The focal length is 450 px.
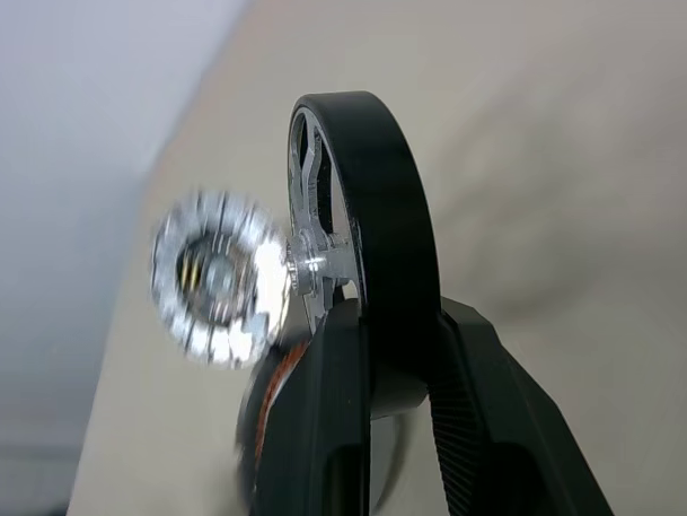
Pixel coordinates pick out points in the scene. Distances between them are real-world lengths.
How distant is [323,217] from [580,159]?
3.85 inches

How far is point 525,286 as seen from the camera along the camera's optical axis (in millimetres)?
161

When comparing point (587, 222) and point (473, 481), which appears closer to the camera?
point (473, 481)

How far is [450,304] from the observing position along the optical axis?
84 mm

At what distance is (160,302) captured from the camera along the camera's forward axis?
22.0 cm

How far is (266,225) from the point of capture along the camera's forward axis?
207mm

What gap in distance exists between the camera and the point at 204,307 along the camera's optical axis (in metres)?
0.215

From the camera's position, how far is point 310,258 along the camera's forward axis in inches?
5.36

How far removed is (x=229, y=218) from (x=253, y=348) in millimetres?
61

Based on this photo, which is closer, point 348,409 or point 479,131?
point 348,409

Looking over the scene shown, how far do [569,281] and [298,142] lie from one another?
0.327 feet

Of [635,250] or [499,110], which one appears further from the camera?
[499,110]

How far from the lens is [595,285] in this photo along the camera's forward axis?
142 mm

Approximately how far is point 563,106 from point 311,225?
0.112m

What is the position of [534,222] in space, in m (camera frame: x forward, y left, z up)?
(0.167, -0.071, 0.013)

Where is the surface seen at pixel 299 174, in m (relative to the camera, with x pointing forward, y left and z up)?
(0.141, 0.014, 0.026)

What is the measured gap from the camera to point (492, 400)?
0.064 metres

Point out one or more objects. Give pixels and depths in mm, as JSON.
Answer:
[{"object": "spoked rotor", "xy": [355, 216], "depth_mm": 77}]
